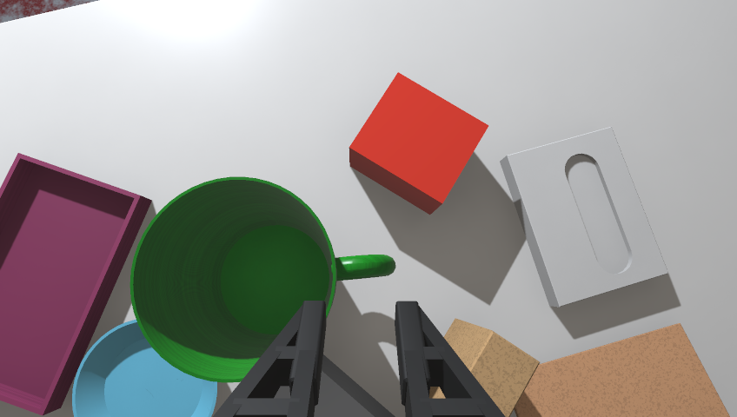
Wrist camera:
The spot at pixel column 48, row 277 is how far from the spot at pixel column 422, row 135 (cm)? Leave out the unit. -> 24.1
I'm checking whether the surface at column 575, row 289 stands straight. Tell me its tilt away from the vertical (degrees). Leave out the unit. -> 90
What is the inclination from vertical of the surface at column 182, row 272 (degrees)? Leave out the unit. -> 4
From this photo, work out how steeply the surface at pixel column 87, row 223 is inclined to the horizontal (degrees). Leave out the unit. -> 0
